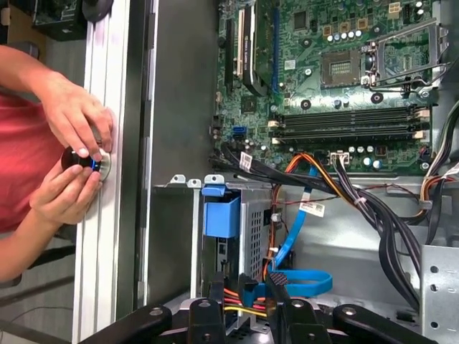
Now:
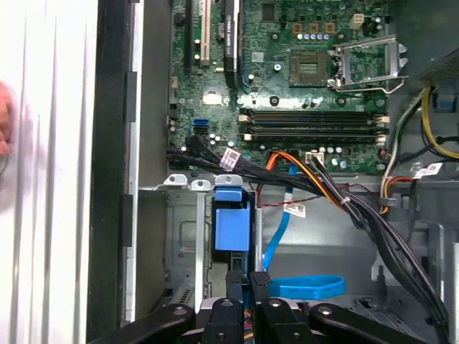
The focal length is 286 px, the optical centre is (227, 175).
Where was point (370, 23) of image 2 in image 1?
[411, 9]
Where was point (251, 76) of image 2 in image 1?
[280, 83]
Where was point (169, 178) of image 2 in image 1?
[174, 178]
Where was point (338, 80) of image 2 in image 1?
[372, 76]
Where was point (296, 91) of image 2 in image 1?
[328, 92]
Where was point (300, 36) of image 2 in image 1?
[330, 38]
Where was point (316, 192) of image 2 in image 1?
[331, 192]
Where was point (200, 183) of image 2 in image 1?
[194, 182]
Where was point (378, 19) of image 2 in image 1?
[419, 4]
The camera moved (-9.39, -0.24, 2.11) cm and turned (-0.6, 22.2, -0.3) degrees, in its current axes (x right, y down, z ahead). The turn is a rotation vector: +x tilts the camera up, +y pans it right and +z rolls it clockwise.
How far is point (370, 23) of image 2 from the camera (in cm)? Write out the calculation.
In image 1: (411, 9)
Lens distortion: small
Corrected for the turn = (411, 9) rotated by (0.6, -22.2, 0.3) degrees = (282, 30)
Parallax in x = 282 - 370 = -88 px
Pixels from centre = 282 - 227 = 55 px
Depth = (focal length * move right - pixels from centre * move ahead) / parallax = (286 * (-9.39) - 55 * 2.11) / (-88) = (-2685.54 - 116.05) / (-88) = -2801.59 / (-88) = 31.8 cm
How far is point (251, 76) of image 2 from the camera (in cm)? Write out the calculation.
In image 1: (280, 83)
Lens distortion: small
Corrected for the turn = (280, 83) rotated by (0.6, -22.2, 0.3) degrees = (168, 79)
Parallax in x = 168 - 251 = -83 px
Pixels from centre = 168 - 227 = -59 px
Depth = (focal length * move right - pixels from centre * move ahead) / parallax = (286 * (-9.39) - (-59) * 2.11) / (-83) = (-2685.54 - (-124.49)) / (-83) = -2561.05 / (-83) = 30.9 cm
